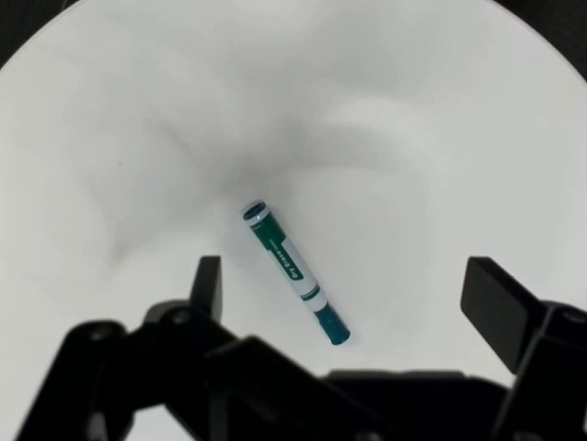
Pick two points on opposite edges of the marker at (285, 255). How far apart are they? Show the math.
True size ≈ 14.4 cm
Edge pixels: (249, 204), (346, 340)
Size in the image = √((346 - 249)² + (340 - 204)²) = 167 px
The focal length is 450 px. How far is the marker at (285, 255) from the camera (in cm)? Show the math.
Depth = focal length × true size / size in the image = 450 × 14.4 / 167 = 38.8 cm
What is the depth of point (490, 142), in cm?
32.3
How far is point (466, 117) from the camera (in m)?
0.318
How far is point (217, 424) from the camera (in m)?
0.099
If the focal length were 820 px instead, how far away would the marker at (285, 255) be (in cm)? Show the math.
Depth = focal length × true size / size in the image = 820 × 14.4 / 167 = 70.7 cm
